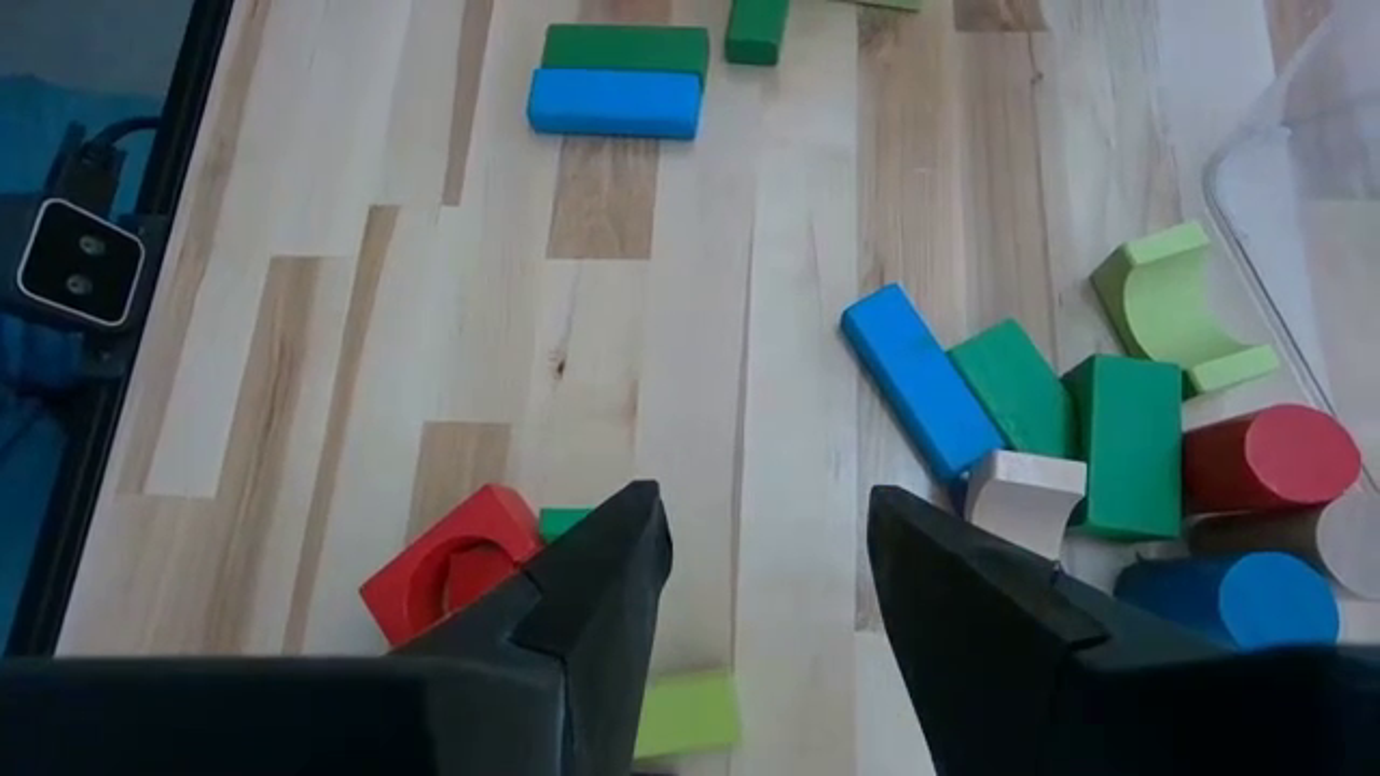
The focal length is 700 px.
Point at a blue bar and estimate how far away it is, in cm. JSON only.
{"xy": [630, 104], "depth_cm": 30.5}
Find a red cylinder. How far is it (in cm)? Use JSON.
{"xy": [1273, 460], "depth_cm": 19.9}
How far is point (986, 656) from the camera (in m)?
0.07
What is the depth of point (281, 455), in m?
0.29
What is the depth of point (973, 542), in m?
0.08
